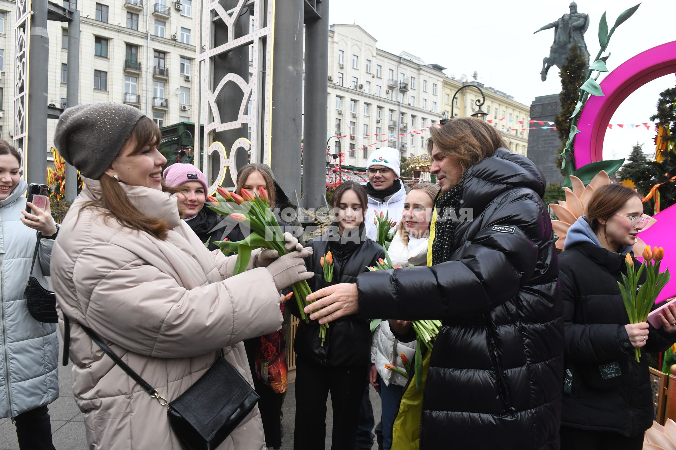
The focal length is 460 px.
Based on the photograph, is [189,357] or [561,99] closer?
[189,357]

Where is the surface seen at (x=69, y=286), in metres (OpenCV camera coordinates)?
(-0.83, 0.19, 1.41)

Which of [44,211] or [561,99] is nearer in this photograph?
[44,211]

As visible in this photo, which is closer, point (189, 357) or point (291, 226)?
point (189, 357)

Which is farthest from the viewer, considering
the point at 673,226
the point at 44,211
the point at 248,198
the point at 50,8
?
the point at 50,8

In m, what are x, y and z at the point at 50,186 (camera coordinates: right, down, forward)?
(-7.51, -1.00, 11.97)

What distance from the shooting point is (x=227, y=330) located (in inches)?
56.8

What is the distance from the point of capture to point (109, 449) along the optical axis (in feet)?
4.58

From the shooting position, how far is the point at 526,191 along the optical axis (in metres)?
1.53

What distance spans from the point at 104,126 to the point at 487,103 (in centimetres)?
6013

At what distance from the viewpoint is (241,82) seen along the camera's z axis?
4523mm

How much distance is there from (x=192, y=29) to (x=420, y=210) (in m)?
42.1

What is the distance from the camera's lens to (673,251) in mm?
3131

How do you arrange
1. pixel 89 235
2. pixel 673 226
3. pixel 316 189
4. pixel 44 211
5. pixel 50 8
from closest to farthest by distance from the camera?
1. pixel 89 235
2. pixel 44 211
3. pixel 673 226
4. pixel 316 189
5. pixel 50 8

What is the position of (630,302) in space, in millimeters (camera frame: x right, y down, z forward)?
(1355, 361, 2121)

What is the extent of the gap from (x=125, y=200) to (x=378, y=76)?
5284 cm

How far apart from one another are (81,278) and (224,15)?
4.06 meters

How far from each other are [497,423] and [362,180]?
13.4m

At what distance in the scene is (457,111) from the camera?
187 feet

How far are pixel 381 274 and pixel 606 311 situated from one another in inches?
51.9

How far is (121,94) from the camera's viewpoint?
3525 centimetres

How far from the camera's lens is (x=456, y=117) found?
2.01m

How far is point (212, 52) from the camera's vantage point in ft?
15.9
